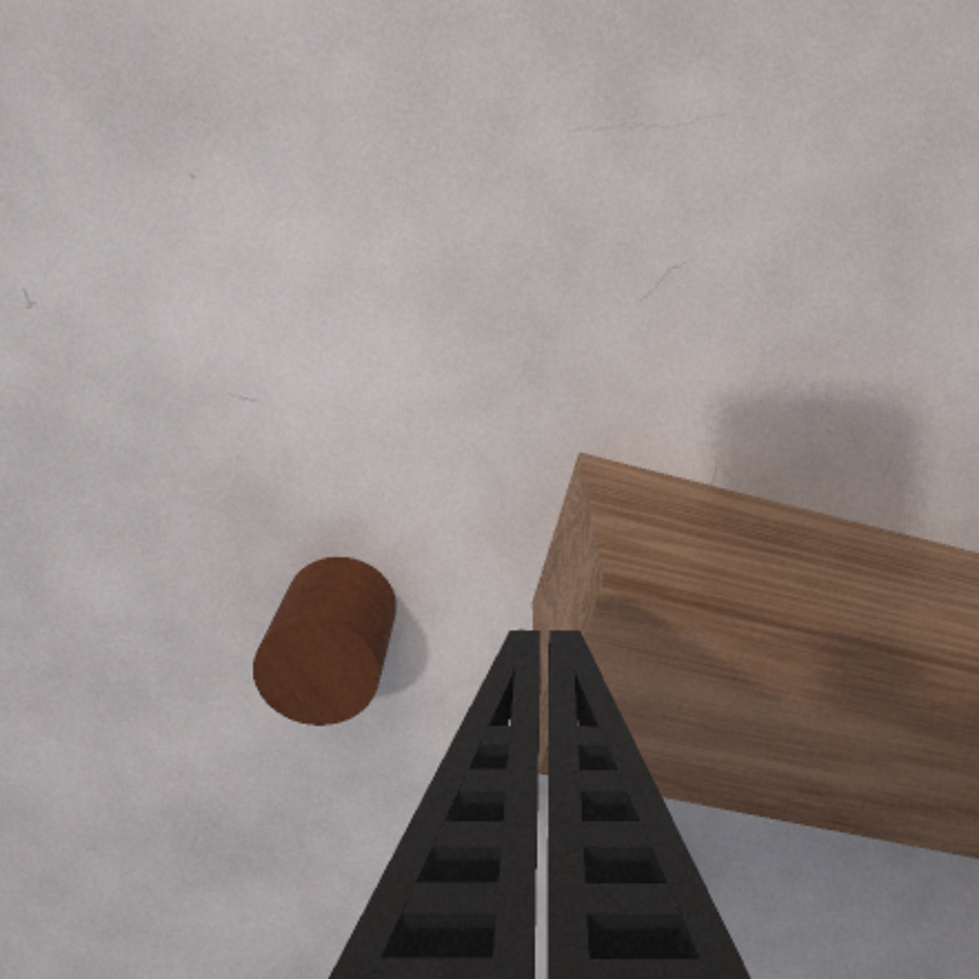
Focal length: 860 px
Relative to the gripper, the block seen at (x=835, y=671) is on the right.
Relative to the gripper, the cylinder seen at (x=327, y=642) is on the left.
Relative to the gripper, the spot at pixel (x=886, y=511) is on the right.
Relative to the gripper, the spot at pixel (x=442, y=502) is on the left.
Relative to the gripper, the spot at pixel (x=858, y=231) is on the right.
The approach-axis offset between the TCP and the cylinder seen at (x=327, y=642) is 68mm.
